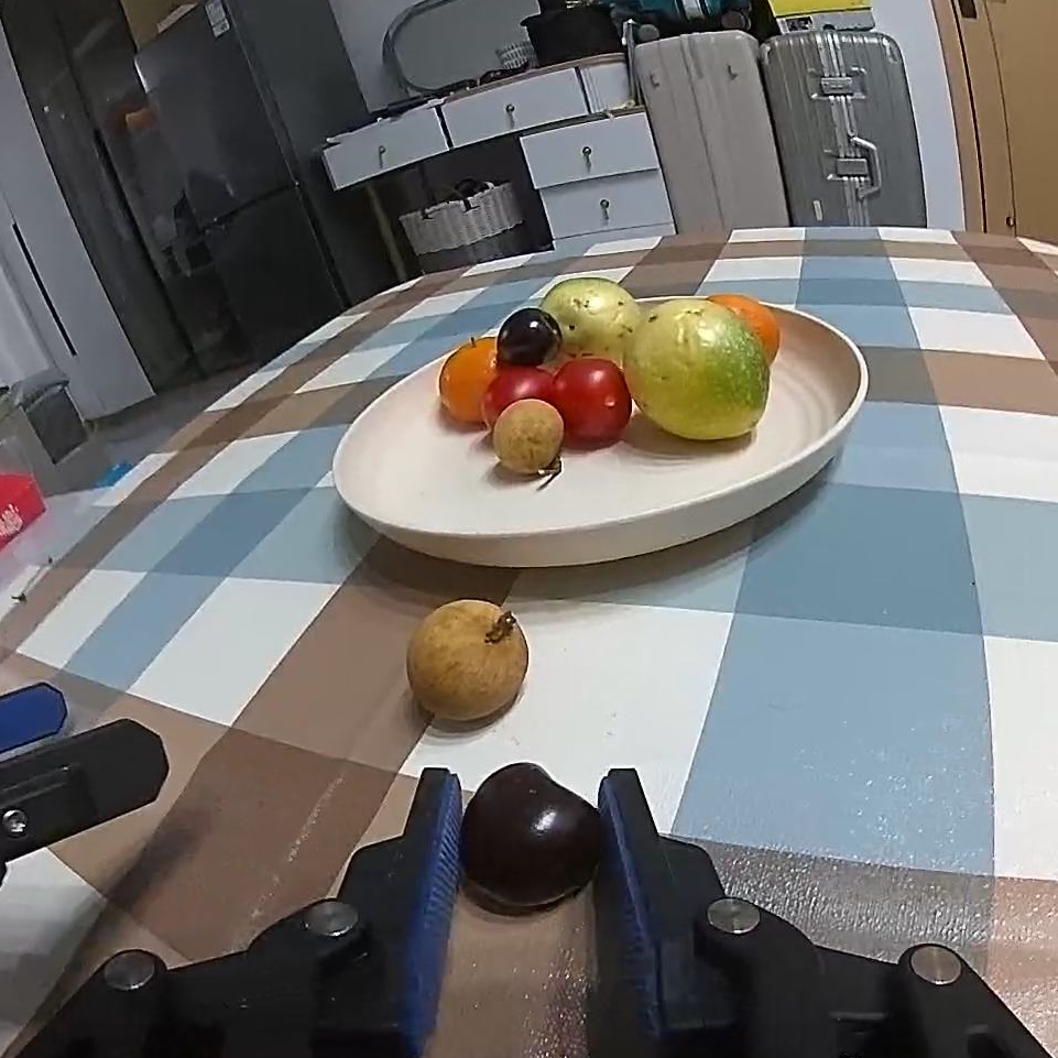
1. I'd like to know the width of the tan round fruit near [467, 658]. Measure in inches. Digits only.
1.1
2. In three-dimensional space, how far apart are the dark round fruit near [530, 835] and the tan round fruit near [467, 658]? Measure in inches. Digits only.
1.8
